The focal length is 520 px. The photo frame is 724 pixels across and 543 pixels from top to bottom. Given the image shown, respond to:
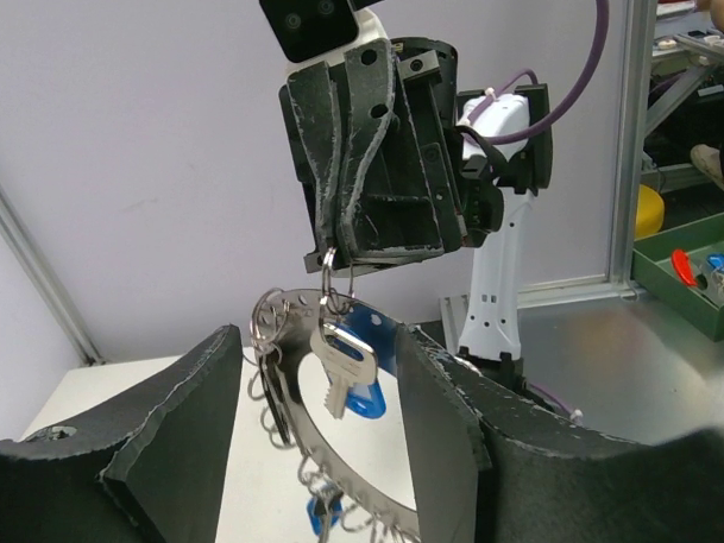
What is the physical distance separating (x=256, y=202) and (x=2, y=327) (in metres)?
0.483

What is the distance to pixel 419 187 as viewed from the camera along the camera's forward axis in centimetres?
22.6

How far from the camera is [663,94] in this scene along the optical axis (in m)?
2.142

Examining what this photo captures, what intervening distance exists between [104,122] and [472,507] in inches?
33.52

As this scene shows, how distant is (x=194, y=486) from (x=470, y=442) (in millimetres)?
51

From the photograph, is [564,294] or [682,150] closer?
[564,294]

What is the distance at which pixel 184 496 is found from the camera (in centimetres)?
8.4

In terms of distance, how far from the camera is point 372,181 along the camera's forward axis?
0.698 feet

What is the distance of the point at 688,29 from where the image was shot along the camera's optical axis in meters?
2.133

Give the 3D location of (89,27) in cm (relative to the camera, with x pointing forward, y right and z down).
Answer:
(69.4, -38.3, -34.3)

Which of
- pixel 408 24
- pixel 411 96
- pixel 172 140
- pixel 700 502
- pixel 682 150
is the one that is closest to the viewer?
pixel 700 502

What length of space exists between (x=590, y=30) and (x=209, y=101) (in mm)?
529

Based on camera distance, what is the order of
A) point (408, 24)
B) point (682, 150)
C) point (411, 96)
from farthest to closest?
point (682, 150) > point (408, 24) > point (411, 96)

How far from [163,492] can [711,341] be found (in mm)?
848

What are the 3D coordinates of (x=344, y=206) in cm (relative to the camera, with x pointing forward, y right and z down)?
(18.3, -0.7, -2.3)

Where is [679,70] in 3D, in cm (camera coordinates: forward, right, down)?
(210.6, 124.8, -79.2)

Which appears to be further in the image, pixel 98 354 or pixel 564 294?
pixel 98 354

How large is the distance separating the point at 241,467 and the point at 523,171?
0.530m

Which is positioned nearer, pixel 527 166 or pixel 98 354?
pixel 527 166

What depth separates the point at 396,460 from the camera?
2.194 feet

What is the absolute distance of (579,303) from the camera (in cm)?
86.2

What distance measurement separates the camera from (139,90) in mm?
741

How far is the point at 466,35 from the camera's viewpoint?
694mm
